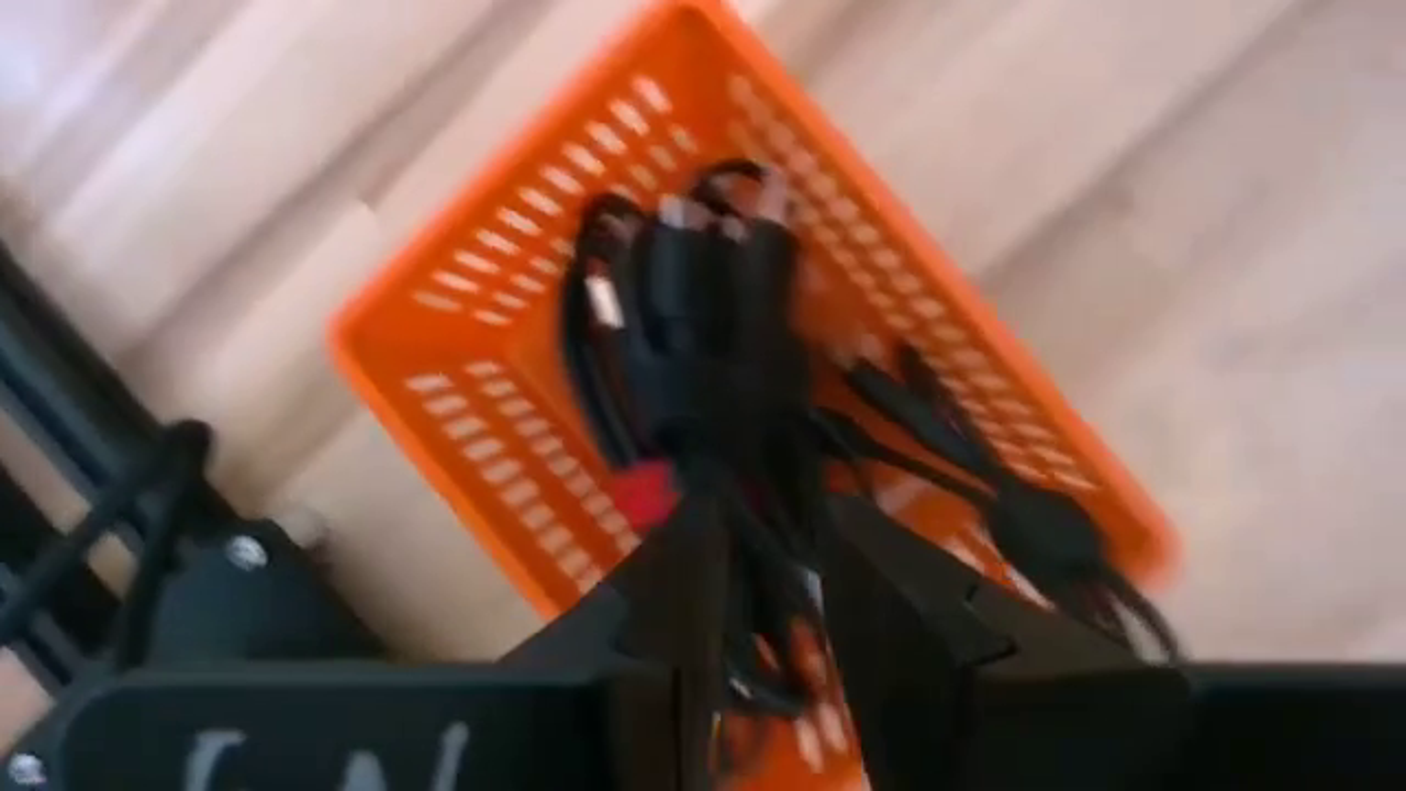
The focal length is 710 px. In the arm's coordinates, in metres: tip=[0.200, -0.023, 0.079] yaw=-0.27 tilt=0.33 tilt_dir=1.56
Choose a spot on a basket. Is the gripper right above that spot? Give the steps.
Basket: at (686, 99)
Where the gripper would land: (774, 480)
Error right in the image: about -0.021 m
Error up in the image: about 0.088 m
Image right, in the arm's axes = (cos(yaw), sin(yaw)) = (cos(-0.27), sin(-0.27)) = (0.964, -0.267)
Image up, in the arm's axes = (-sin(yaw), cos(yaw)) = (0.267, 0.964)
Move = error right * image right + error up * image up = -0.021 * (0.964, -0.267) + 0.088 * (0.267, 0.964) = (0.003, 0.090) m
Target = tip + move = (0.200, -0.023) + (0.003, 0.090) = (0.203, 0.067) m
Length of the move = sqrt(0.003^2 + 0.090^2) = 0.090 m
Lined up (within 0.02 m)? 0.090 >= 0.02, so no
